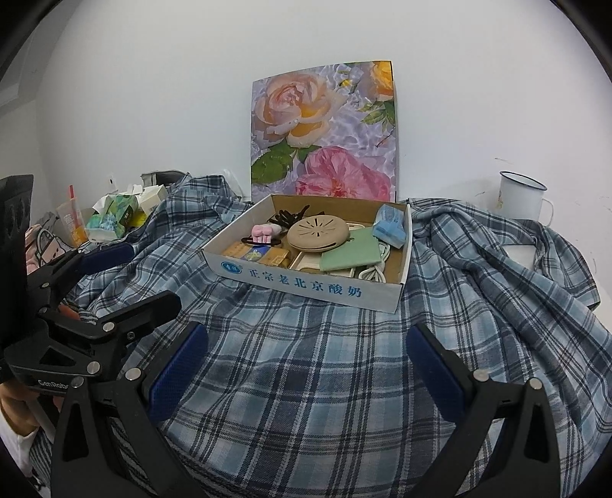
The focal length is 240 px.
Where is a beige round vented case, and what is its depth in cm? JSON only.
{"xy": [321, 232], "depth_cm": 30.3}
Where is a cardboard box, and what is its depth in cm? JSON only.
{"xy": [347, 291], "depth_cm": 21.9}
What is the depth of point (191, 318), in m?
0.238
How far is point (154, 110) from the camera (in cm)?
54.6
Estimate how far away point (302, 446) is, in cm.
12.1
